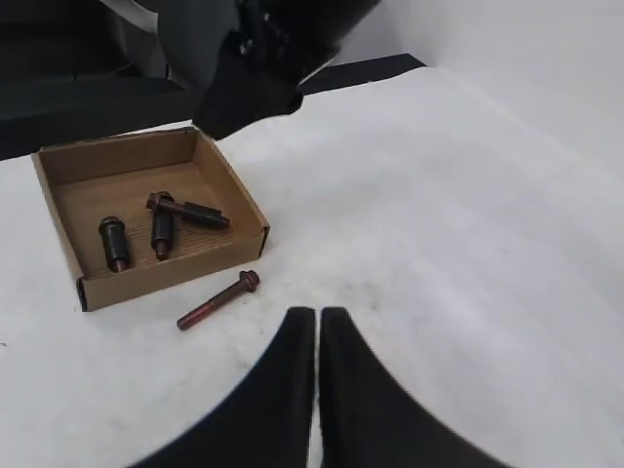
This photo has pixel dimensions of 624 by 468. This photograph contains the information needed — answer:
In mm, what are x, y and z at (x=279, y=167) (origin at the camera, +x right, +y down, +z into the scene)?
(-38, -52, 541)

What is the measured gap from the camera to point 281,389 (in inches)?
3.11

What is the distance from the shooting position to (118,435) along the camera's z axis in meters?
0.304

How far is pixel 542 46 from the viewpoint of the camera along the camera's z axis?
68.3 cm

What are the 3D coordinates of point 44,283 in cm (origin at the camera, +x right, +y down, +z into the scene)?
(-20.4, 5.4, 37.0)

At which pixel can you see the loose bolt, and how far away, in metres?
(215,300), 0.380 metres

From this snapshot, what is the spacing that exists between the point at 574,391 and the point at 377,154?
0.328 m

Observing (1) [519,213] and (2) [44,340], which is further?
(1) [519,213]

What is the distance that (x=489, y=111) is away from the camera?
75.8 centimetres

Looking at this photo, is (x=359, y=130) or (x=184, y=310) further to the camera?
(x=359, y=130)

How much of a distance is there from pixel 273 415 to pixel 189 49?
1040 mm

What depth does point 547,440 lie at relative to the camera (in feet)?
1.190

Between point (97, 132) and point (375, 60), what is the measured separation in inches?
18.86

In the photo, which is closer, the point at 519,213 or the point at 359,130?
the point at 519,213

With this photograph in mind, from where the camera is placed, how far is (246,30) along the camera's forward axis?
25.6 cm

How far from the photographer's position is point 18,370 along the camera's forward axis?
0.319m

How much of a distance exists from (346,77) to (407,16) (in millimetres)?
196

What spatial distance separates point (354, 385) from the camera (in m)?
0.081
